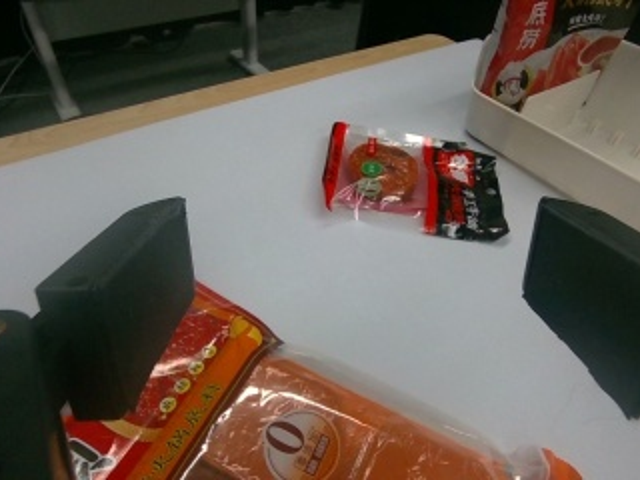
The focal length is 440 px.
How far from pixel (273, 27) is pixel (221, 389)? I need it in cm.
Roughly 236.6 centimetres

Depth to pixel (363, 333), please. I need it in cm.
Roughly 27.2 centimetres

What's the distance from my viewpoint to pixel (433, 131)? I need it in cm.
Roughly 44.6 centimetres

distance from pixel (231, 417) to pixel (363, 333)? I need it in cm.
Roughly 9.7 centimetres

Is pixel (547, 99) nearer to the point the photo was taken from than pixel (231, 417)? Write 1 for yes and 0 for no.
0

